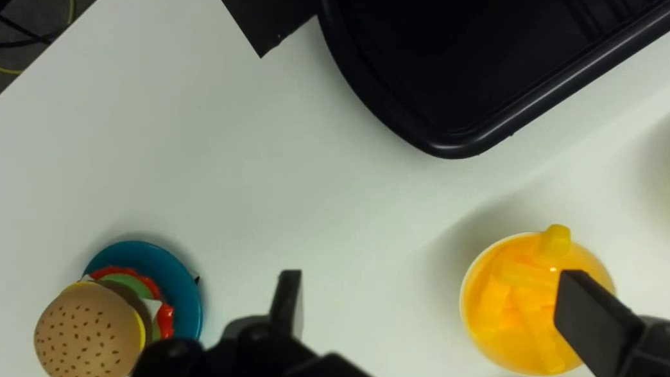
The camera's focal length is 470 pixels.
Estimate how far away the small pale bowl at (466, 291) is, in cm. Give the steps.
Actual size ≈ 8.5 cm
Opposite edges: (501, 366), (566, 227)
Size in the image = √((566 − 501)² + (366 − 227)²) = 153 px
Distance from the camera = focal length × actual size ÷ size in the image = 470 × 8.5 ÷ 153 = 26.1 cm
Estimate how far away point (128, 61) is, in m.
0.322
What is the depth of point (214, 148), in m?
0.318
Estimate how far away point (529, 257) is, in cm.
25.7
